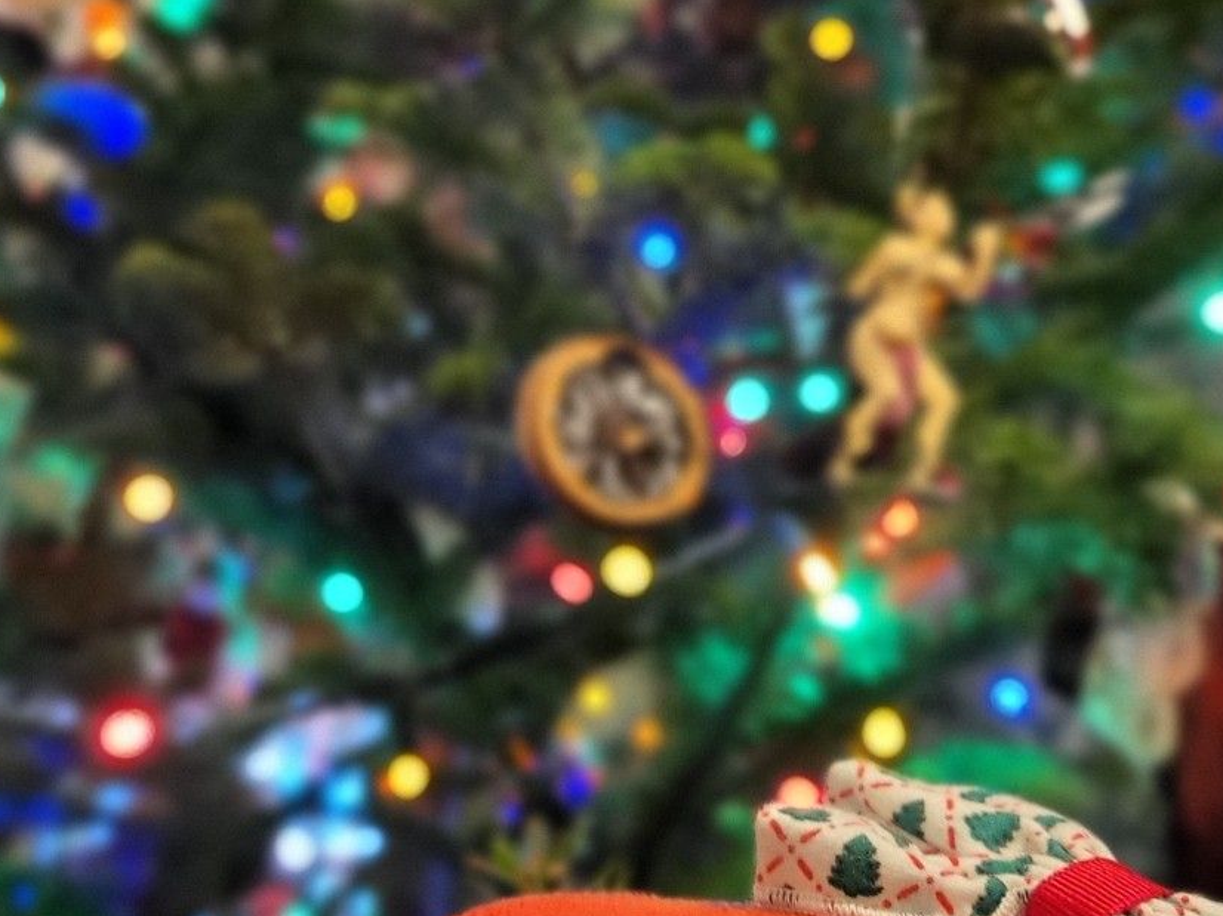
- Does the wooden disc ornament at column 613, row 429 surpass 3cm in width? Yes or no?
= Yes.
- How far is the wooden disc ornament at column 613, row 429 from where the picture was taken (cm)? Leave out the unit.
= 79.1
